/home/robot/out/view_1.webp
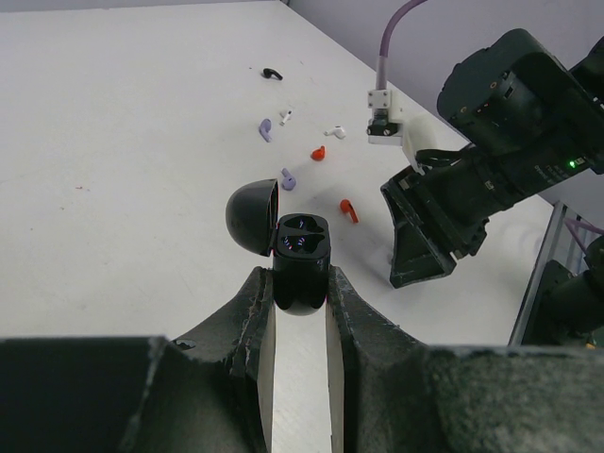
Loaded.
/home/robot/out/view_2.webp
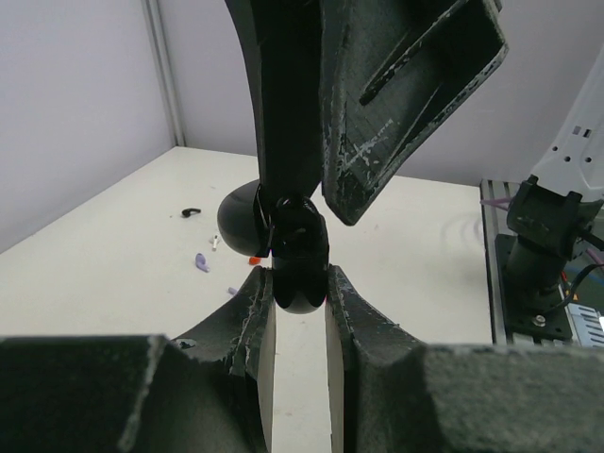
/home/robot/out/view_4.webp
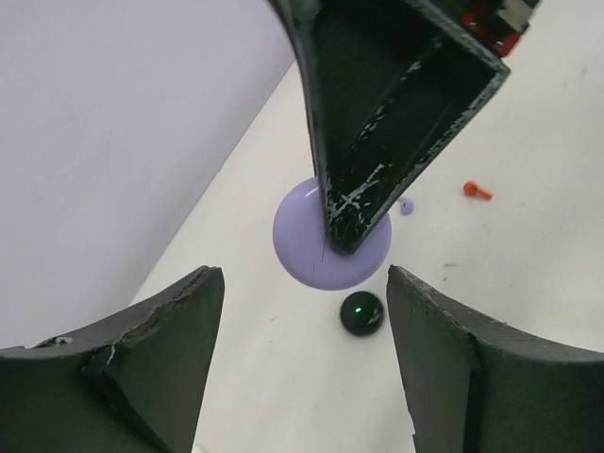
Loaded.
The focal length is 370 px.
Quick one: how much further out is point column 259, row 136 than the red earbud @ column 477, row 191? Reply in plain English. About 29.5 cm.
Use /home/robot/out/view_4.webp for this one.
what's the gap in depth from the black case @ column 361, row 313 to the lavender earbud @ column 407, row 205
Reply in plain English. The lavender earbud @ column 407, row 205 is 6.2 cm farther back.
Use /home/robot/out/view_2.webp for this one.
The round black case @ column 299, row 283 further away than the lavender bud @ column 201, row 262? Nope.
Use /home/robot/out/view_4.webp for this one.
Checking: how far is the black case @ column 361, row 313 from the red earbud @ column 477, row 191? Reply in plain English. Around 18.7 cm, point to point.
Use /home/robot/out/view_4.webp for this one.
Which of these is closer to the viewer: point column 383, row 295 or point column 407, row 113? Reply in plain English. Point column 407, row 113, it seems.
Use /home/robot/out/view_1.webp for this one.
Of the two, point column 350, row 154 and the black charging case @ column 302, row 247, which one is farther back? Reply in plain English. Looks like point column 350, row 154.
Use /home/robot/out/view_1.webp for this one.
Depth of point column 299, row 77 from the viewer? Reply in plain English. Roughly 61.7 cm from the viewpoint.
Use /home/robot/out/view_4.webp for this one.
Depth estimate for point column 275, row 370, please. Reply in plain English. The camera is 41.8 cm from point column 275, row 370.
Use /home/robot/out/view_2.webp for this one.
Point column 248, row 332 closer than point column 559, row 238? Yep.
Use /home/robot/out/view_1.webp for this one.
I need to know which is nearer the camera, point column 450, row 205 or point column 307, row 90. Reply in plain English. Looks like point column 450, row 205.
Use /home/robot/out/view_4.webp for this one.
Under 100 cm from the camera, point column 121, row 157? Yep.
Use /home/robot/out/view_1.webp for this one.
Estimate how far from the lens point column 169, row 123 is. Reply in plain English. It's roughly 43.4 cm from the lens.
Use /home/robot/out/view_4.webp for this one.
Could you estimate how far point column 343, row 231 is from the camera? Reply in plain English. Point column 343, row 231 sits about 13.9 cm away.
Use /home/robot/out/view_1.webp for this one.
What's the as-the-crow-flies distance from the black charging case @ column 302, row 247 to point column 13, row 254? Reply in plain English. I'd say 27.2 cm.
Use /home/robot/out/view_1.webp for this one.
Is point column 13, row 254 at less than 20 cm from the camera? Nope.
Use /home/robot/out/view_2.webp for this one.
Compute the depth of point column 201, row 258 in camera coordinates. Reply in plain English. Point column 201, row 258 sits about 53.5 cm away.
